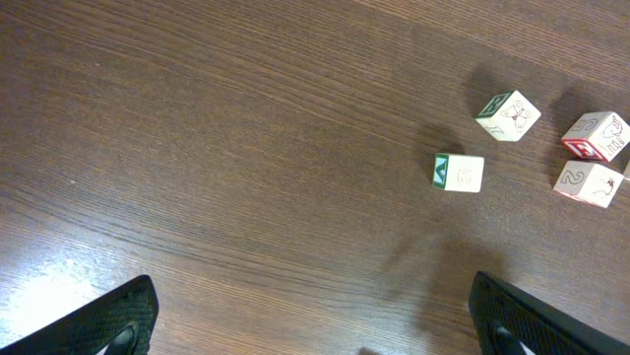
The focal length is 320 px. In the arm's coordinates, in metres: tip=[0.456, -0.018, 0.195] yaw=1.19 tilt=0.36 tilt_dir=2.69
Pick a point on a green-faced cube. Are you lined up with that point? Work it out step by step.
Green-faced cube: at (458, 171)
Going straight down, the gripper lands at: (309, 193)
Error right in the picture ≈ 0.125 m
Error up in the picture ≈ 0.024 m
Picture right, in the arm's axes = (cos(yaw), sin(yaw)) = (cos(1.19), sin(1.19)) = (0.372, 0.928)
Picture up, in the arm's axes = (-sin(yaw), cos(yaw)) = (-0.928, 0.372)
Move = error right × picture right + error up × picture up = 0.125 × (0.372, 0.928) + 0.024 × (-0.928, 0.372) = (0.024, 0.125) m
New position = tip + move = (0.456, -0.018) + (0.024, 0.125) = (0.480, 0.107) m
Distance to move = √(0.024² + 0.125²) = 0.127 m
Lined up (within 0.02 m)? 0.127 ≥ 0.02, so no
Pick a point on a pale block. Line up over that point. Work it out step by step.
Pale block: at (587, 182)
Going straight down, the gripper lands at: (309, 193)
Error right in the picture ≈ 0.239 m
Error up in the picture ≈ 0.014 m
Picture right, in the arm's axes = (cos(yaw), sin(yaw)) = (cos(1.19), sin(1.19)) = (0.372, 0.928)
Picture up, in the arm's axes = (-sin(yaw), cos(yaw)) = (-0.928, 0.372)
Move = error right × picture right + error up × picture up = 0.239 × (0.372, 0.928) + 0.014 × (-0.928, 0.372) = (0.076, 0.227) m
New position = tip + move = (0.456, -0.018) + (0.076, 0.227) = (0.532, 0.209) m
Distance to move = √(0.076² + 0.227²) = 0.239 m
Lined up before moving (within 0.02 m)? 0.239 ≥ 0.02, so no
